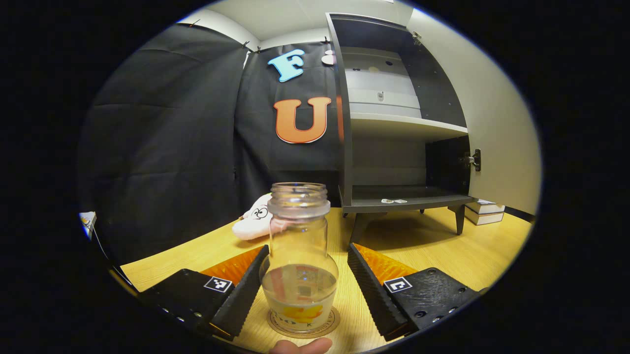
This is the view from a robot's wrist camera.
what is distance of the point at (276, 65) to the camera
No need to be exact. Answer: approximately 73 centimetres
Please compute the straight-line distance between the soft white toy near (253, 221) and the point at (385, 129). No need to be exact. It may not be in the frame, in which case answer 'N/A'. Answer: approximately 42 centimetres
